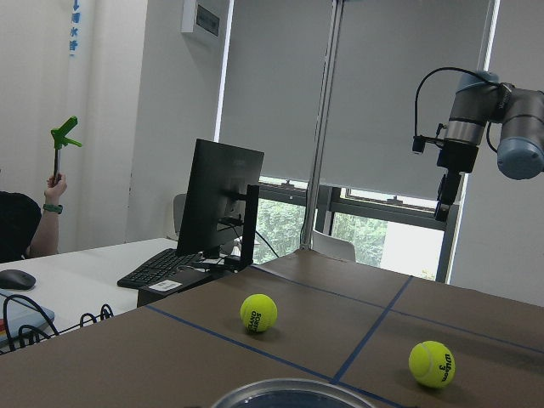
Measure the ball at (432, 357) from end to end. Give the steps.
True size ≈ 6.7 cm
Endpoints: (432, 341), (432, 387)
Apparent size = 387 − 341 = 46 px
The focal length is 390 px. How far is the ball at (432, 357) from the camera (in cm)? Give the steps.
Distance = focal length × true size / apparent size = 390 × 6.7 / 46 = 56.8 cm
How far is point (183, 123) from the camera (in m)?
2.670
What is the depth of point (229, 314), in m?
0.794
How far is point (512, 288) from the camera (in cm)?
220.9
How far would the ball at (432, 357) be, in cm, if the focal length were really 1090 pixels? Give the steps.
Distance = focal length × true size / apparent size = 1090 × 6.7 / 46 = 158.8 cm
